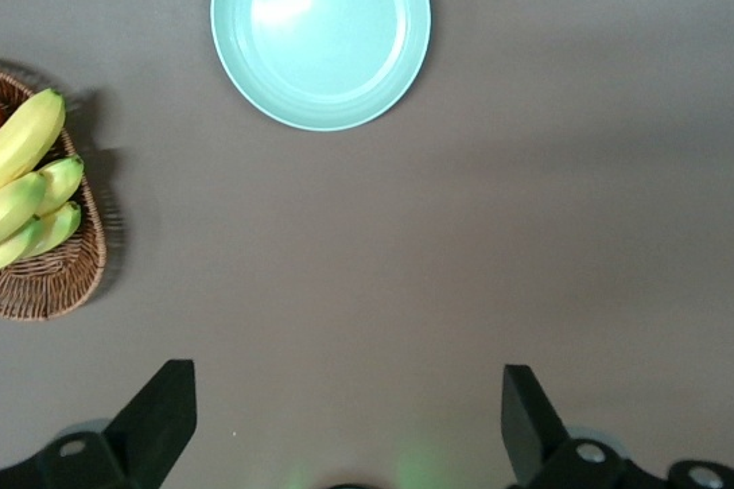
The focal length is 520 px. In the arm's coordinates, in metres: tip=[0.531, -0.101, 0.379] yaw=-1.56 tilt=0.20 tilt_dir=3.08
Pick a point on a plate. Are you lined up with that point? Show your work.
Plate: pixel (322, 19)
Going straight down, the gripper lands at: (377, 149)
Error right in the picture ≈ -0.048 m
Error up in the picture ≈ 0.127 m
Picture right, in the arm's axes = (cos(yaw), sin(yaw)) = (cos(-1.56), sin(-1.56)) = (0.011, -1.000)
Picture up, in the arm's axes = (-sin(yaw), cos(yaw)) = (1.000, 0.011)
Move = error right · picture right + error up · picture up = -0.048 · (0.011, -1.000) + 0.127 · (1.000, 0.011) = (0.126, 0.049) m
Goal = tip + move = (0.531, -0.101) + (0.126, 0.049) = (0.657, -0.052) m
Distance to move = √(0.126² + 0.049²) = 0.135 m
Lined up (within 0.02 m)? 0.135 ≥ 0.02, so no
